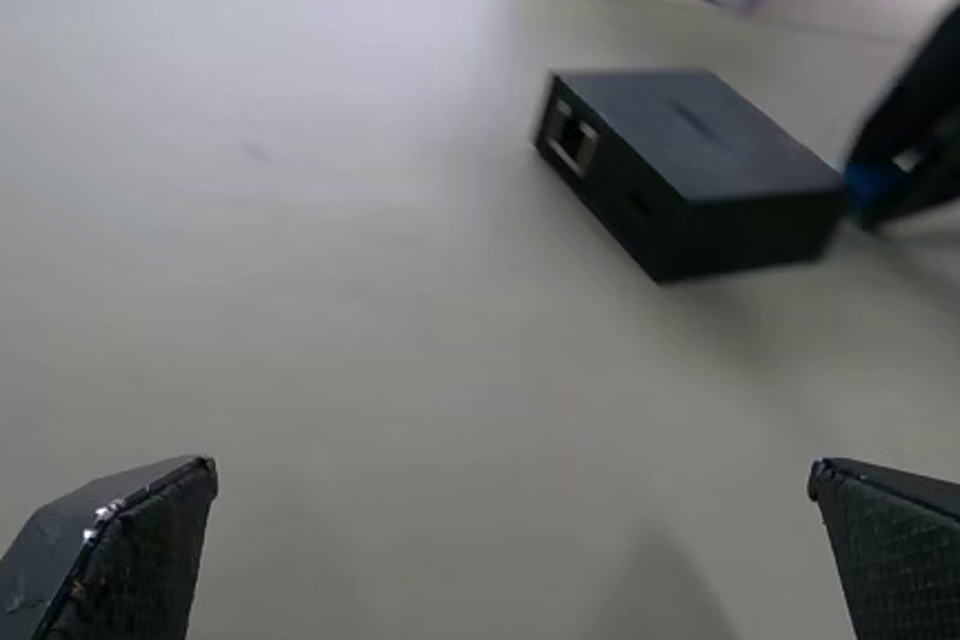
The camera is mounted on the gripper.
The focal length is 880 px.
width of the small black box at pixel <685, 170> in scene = 6.5 cm
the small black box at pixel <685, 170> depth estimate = 17.5 cm
